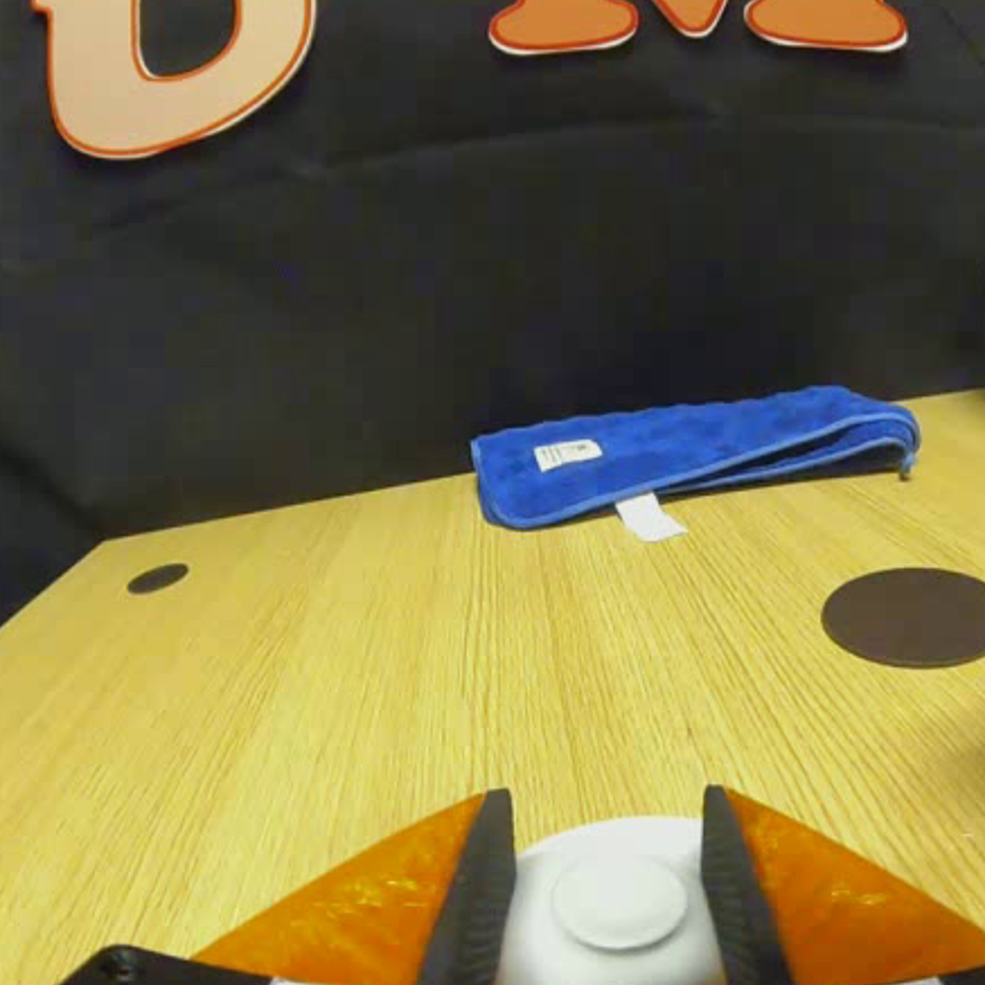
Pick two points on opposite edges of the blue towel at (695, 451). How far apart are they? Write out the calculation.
Real span ≈ 34.9 cm
Edge pixels: (476, 483), (913, 420)
Apparent span = √((913 - 476)² + (483 - 420)²) = 442 px
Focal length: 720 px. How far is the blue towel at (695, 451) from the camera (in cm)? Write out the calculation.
Distance from the camera = focal length · real span / apparent span = 720 · 34.9 / 442 = 56.9 cm
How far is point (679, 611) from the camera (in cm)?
37.9
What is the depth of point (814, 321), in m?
0.601
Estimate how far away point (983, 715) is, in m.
0.252
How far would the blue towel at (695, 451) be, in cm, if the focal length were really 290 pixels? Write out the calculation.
Distance from the camera = focal length · real span / apparent span = 290 · 34.9 / 442 = 22.9 cm
